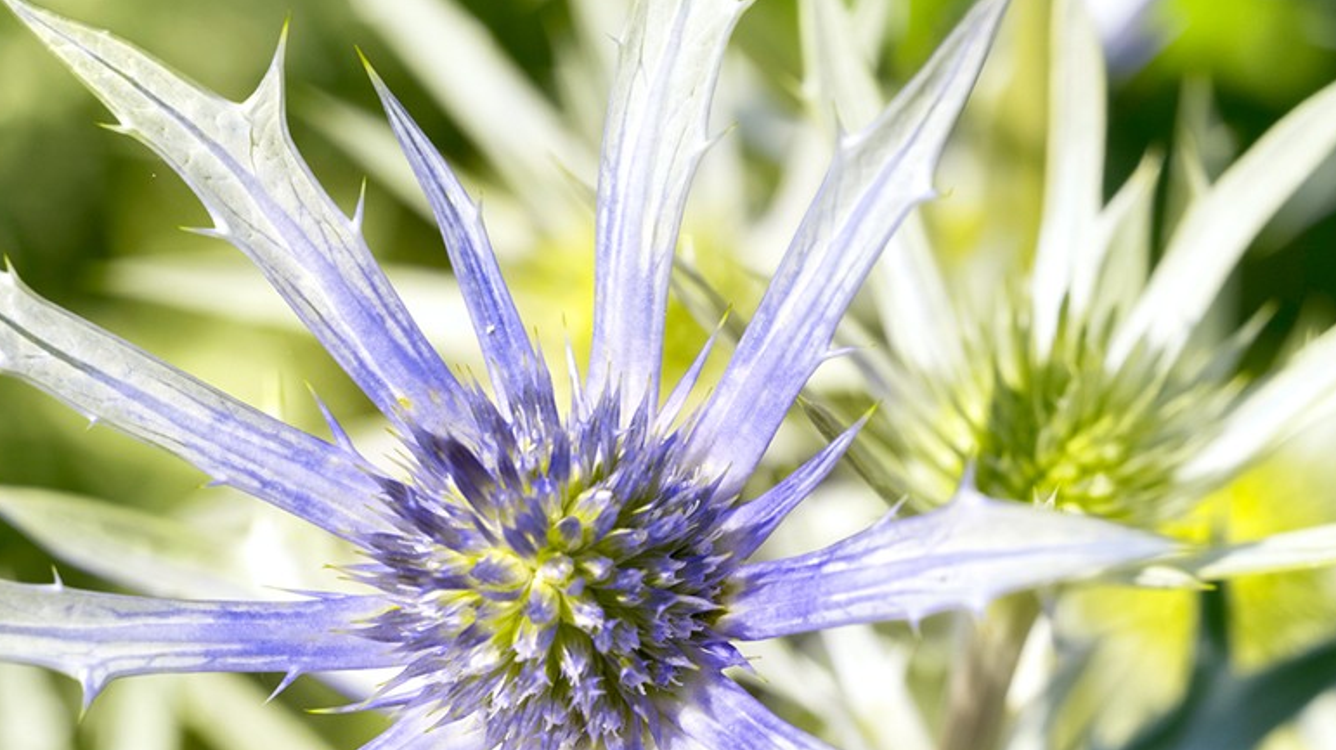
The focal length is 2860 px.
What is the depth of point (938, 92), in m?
0.148
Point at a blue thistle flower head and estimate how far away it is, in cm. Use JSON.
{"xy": [555, 579], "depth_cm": 16.1}
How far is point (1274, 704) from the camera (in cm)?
18.8
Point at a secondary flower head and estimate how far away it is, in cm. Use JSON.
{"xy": [1139, 321], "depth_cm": 17.7}
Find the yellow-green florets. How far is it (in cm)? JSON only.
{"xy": [1061, 428], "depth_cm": 17.1}
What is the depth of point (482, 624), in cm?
16.2
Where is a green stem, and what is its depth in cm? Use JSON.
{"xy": [983, 698], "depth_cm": 17.6}
